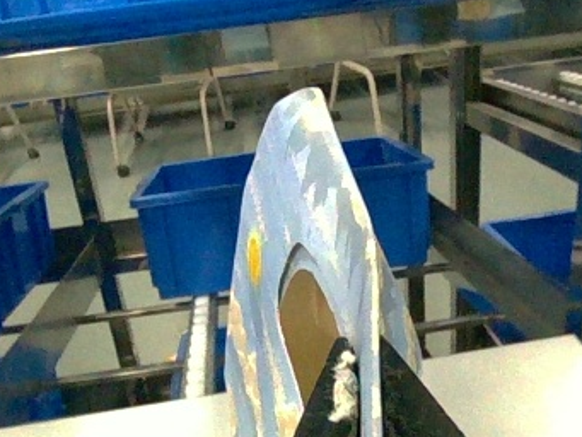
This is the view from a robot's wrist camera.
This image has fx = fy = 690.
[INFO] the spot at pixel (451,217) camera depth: 116.4 cm
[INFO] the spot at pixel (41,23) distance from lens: 50.7 cm
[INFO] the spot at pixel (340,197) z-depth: 11.2 cm
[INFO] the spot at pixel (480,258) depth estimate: 106.1 cm
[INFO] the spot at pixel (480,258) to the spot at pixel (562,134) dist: 22.5 cm
